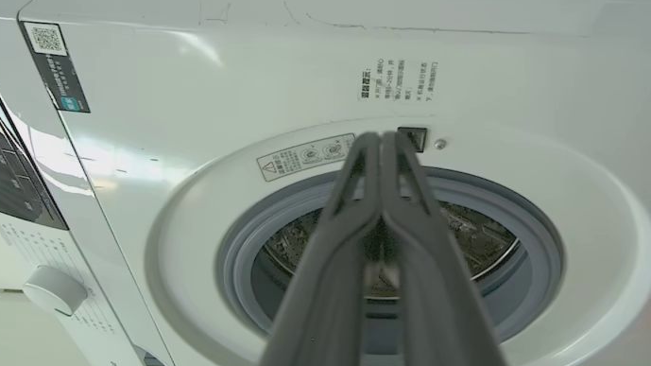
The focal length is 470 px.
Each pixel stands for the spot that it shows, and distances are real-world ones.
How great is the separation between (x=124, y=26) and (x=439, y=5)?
0.642ft

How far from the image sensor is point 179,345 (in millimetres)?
575

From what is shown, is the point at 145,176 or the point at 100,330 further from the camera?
the point at 100,330

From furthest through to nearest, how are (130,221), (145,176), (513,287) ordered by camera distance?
(513,287) → (130,221) → (145,176)

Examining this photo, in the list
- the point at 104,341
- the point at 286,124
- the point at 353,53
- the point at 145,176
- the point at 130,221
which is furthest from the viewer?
the point at 104,341

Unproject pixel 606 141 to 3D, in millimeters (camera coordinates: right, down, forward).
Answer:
(200, -28, 312)

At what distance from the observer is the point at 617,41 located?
0.857ft

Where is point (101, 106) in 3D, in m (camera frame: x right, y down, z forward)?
(-0.150, -0.052, 0.325)

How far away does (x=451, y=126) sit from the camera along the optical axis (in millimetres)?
335

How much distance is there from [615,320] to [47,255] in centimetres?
58.3

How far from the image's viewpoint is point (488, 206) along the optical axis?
0.392m

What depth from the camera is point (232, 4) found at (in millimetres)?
289

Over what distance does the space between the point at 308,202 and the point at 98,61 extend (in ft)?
0.626

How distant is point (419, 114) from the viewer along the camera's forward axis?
0.308 m

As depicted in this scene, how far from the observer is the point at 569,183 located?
37.1cm

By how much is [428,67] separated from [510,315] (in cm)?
35.8

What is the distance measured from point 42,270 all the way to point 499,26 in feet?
1.556

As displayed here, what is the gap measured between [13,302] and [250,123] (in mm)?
1502

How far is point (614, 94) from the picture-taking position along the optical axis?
0.931ft

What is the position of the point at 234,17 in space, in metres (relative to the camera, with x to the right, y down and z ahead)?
(-0.055, -0.100, 0.277)

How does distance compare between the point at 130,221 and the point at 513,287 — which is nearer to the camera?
the point at 130,221

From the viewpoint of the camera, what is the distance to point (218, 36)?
0.278m

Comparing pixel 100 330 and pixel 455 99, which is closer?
pixel 455 99
